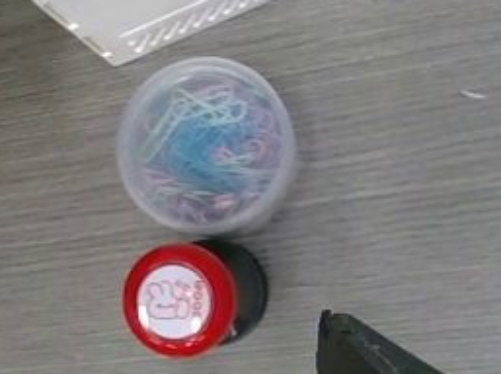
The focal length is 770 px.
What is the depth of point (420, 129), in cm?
28.6
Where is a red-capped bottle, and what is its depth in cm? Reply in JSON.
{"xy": [195, 297], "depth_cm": 23.1}
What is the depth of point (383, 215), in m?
0.289
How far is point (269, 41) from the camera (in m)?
0.303
